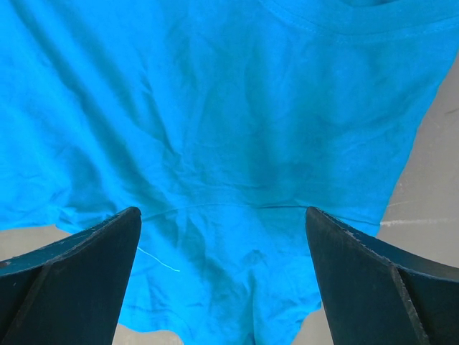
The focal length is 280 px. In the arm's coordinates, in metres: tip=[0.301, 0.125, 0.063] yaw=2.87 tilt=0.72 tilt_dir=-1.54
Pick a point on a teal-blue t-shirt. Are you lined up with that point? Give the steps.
Teal-blue t-shirt: pixel (220, 116)
Going straight down, the gripper lands at: (240, 191)
Gap right in the picture ≈ -0.014 m
Gap up in the picture ≈ 0.050 m
Picture right, in the arm's axes = (cos(yaw), sin(yaw)) = (cos(2.87), sin(2.87)) = (-0.963, 0.268)
Picture up, in the arm's axes = (-sin(yaw), cos(yaw)) = (-0.268, -0.963)
Move = gap right × picture right + gap up × picture up = -0.014 × (-0.963, 0.268) + 0.050 × (-0.268, -0.963) = (0.000, -0.052) m
Goal = tip + move = (0.301, 0.125) + (0.000, -0.052) = (0.301, 0.073) m
Distance to move = √(0.000² + (-0.052)²) = 0.052 m
Lined up (within 0.02 m)? 0.052 ≥ 0.02, so no
